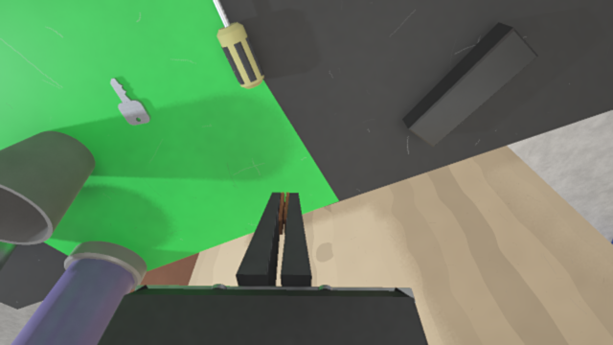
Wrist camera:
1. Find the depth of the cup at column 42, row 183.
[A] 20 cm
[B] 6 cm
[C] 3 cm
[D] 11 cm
[A] 20 cm
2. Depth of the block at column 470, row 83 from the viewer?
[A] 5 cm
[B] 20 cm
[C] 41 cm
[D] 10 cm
[B] 20 cm
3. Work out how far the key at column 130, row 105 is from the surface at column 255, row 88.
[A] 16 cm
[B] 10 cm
[B] 10 cm
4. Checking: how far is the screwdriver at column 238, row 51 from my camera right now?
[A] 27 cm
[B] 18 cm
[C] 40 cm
[B] 18 cm
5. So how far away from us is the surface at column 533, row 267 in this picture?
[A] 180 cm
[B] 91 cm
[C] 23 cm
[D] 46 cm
[D] 46 cm
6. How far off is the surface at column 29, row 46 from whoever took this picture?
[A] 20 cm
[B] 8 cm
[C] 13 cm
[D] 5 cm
[A] 20 cm
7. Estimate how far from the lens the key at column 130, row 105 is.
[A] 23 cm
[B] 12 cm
[A] 23 cm
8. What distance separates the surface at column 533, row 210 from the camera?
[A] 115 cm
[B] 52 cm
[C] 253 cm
[B] 52 cm
